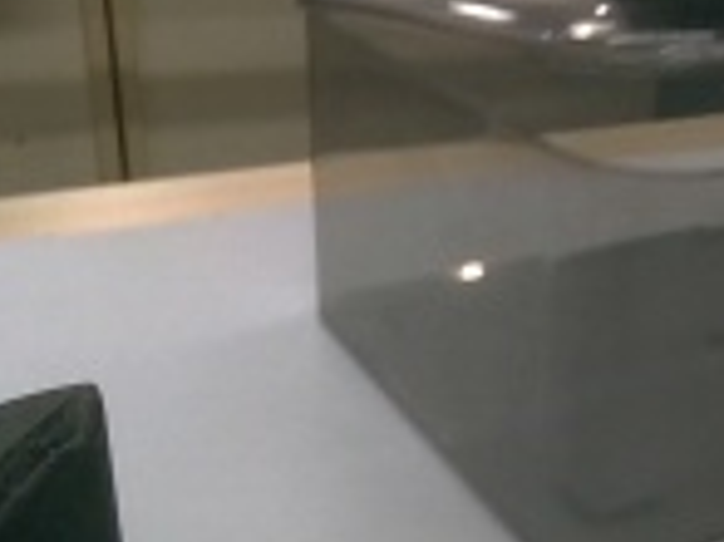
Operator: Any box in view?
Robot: yes
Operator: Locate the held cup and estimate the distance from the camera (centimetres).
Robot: not found
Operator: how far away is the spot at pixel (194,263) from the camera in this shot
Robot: 38.6 cm
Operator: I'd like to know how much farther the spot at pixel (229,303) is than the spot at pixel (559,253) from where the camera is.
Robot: 15.1 cm
